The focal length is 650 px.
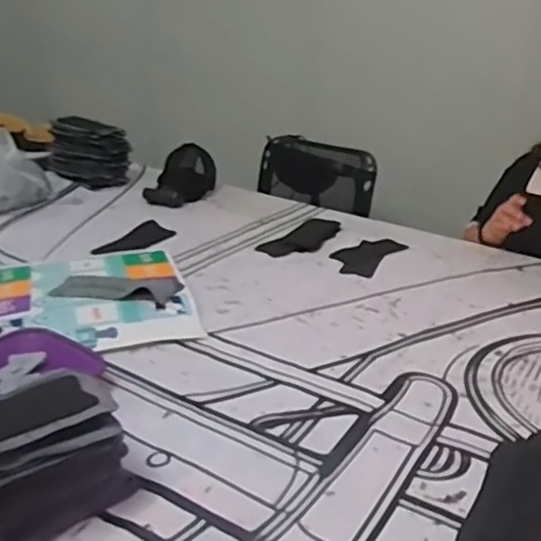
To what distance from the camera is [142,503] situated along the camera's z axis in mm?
758

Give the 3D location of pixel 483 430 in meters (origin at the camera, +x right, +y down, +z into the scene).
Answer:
(0.287, 0.215, 0.871)

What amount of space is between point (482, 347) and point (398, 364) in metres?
0.165

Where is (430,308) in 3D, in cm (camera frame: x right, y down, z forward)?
(29.9, 7.0, 119.7)

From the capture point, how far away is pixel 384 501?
2.497 feet

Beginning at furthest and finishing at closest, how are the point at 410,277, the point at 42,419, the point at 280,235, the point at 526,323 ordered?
1. the point at 280,235
2. the point at 410,277
3. the point at 526,323
4. the point at 42,419

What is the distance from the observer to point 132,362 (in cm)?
104.4

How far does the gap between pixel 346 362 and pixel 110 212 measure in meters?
0.894

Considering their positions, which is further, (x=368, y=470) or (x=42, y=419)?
(x=368, y=470)

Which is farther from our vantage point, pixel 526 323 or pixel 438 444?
pixel 526 323

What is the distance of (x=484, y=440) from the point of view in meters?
0.850

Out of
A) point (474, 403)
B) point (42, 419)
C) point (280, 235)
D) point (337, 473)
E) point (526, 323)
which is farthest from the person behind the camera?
point (280, 235)

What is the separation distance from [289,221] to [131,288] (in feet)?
1.740

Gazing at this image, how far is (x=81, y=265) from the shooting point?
136.3 centimetres

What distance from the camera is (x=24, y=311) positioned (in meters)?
1.190

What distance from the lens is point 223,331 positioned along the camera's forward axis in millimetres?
1126

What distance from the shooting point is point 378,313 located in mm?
1182

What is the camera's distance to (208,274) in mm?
1335

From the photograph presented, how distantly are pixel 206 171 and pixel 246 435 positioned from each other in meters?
1.164

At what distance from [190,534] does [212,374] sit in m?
0.314

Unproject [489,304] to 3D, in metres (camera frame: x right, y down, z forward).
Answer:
(0.417, 0.065, 1.217)

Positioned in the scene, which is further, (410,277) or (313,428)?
(410,277)

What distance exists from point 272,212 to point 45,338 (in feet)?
2.605
